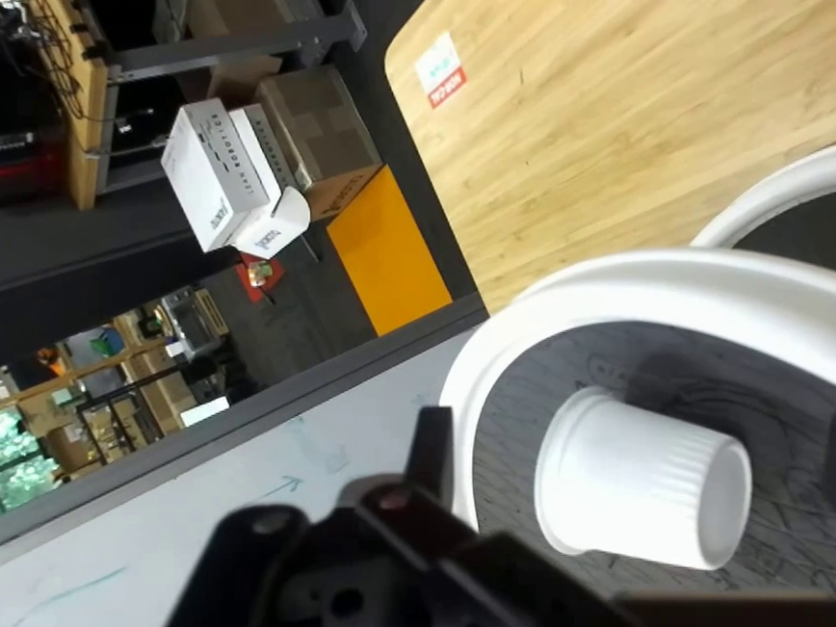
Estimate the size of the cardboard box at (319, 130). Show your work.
Actual span ~ 40.6 cm
Edge pixels: (292, 72), (351, 198)
Apparent span = sqrt((351 - 292)**2 + (198 - 72)**2) = 139 px
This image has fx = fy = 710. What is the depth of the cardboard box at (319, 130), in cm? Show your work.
Depth = focal length * actual span / apparent span = 710 * 40.6 / 139 = 207.4 cm
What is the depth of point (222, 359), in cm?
408.8
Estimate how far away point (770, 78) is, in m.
0.331
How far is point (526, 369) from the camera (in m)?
0.250
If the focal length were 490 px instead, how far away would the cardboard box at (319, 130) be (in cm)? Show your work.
Depth = focal length * actual span / apparent span = 490 * 40.6 / 139 = 143.1 cm
